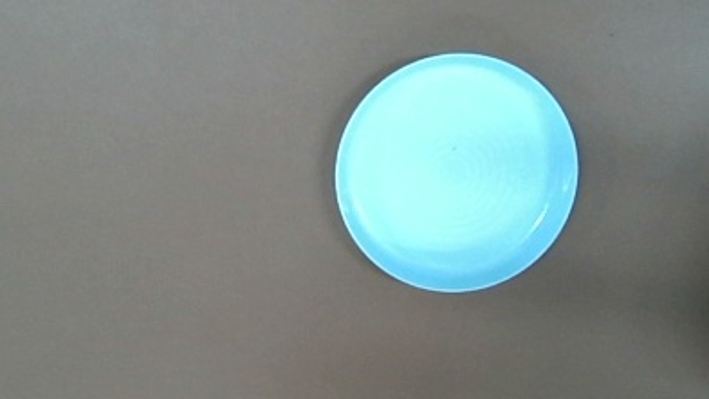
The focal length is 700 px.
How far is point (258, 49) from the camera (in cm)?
54.1
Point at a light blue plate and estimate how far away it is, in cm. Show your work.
Pixel: (455, 174)
Edges: (334, 173), (578, 173)
Apparent span = 578 - 334 = 244 px
Real span ≈ 18.6 cm
Distance from the camera = focal length · real span / apparent span = 700 · 18.6 / 244 = 53.4 cm
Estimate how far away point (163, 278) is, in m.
0.59
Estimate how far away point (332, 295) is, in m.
0.58
